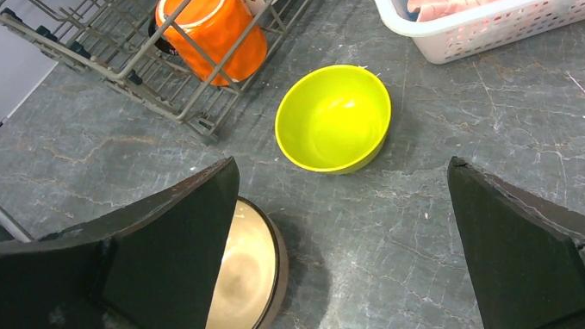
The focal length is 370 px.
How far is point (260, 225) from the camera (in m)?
0.319
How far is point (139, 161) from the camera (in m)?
0.457
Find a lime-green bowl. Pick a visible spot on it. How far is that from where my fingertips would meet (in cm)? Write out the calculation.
Where the fingertips would meet: pixel (342, 165), depth ≈ 15.0 cm
Lime-green bowl: pixel (333, 111), depth ≈ 40.0 cm
Ahead = object depth - fingertip depth = 40.0 - 15.0 = 25.0 cm
Right of the fingertips ≈ -1.2 cm
Down from the fingertips ≈ -3.0 cm
Distance = √(ahead² + right² + down²) = √(25.0² + (-1.2)² + (-3.0)²) = 25.2 cm
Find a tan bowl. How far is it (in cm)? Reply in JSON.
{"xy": [250, 289], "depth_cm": 33.6}
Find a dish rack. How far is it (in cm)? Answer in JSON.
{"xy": [97, 40], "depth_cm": 59.9}
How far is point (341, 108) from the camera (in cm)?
39.8
